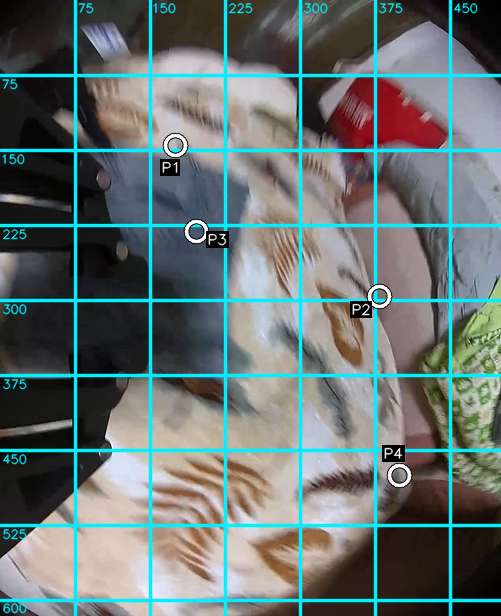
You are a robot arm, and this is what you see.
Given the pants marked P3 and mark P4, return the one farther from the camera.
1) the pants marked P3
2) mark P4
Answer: 2
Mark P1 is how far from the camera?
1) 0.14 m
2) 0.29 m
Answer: 2
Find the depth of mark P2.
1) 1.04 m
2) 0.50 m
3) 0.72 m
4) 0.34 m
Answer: 2
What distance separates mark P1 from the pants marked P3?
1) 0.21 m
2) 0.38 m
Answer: 1
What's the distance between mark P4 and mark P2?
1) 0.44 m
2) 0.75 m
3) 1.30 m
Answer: 1
